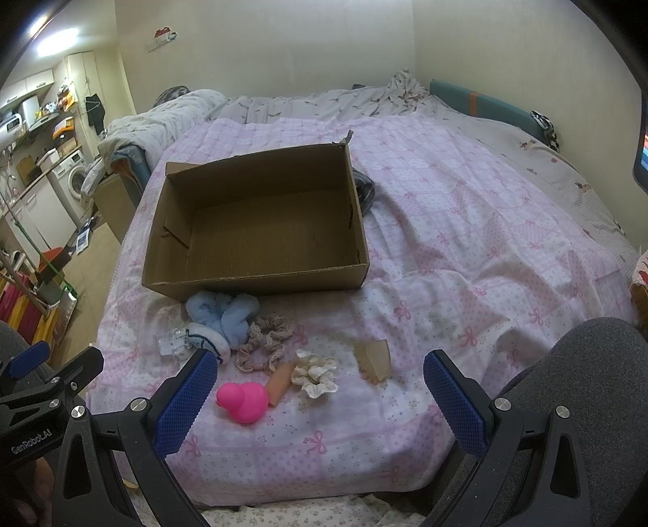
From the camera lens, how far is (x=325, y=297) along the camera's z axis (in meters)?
0.315

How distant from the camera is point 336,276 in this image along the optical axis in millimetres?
273

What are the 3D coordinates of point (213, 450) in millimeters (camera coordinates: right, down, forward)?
(-110, 173, 192)

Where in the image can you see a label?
[174, 344]

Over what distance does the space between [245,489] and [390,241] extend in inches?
15.62

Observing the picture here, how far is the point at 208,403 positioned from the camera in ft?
0.746

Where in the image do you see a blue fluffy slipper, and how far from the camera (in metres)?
[222, 314], 0.279 metres

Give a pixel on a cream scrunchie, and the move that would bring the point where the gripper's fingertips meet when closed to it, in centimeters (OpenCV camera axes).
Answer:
(316, 373), offset (-0.6, 5.3, 10.0)

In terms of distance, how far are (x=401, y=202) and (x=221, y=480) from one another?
49.8cm

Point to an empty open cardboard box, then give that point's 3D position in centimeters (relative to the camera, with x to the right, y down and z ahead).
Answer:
[259,231], at (-9.9, -7.9, 38.2)

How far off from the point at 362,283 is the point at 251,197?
0.241 metres

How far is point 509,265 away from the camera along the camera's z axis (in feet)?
0.919

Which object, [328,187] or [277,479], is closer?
[277,479]

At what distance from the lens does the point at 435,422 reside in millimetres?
201

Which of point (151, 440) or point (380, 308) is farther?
point (380, 308)

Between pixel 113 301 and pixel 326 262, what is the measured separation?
42.9 centimetres

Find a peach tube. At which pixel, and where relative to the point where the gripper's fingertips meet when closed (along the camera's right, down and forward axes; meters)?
(280,383), offset (-0.045, 0.071, 0.116)

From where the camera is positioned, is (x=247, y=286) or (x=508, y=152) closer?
(x=247, y=286)

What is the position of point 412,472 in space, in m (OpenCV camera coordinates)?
(0.086, 0.182, 0.173)

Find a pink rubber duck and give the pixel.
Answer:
(243, 401)

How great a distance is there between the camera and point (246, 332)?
0.902 feet

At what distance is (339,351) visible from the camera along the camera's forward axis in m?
0.271

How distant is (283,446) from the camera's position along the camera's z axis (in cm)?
20.1
